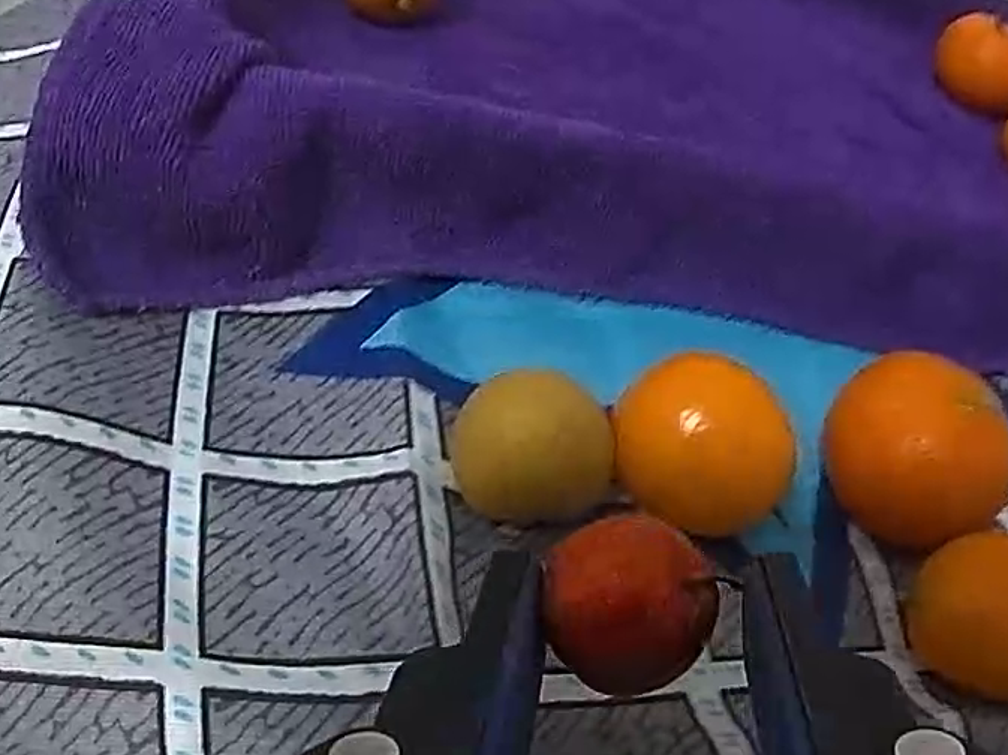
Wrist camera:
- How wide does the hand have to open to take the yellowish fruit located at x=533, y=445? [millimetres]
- Just about 26 millimeters.
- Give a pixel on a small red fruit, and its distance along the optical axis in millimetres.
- x=631, y=602, 109 millimeters
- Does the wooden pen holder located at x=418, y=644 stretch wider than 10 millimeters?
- I don't see the wooden pen holder anywhere in the frame.
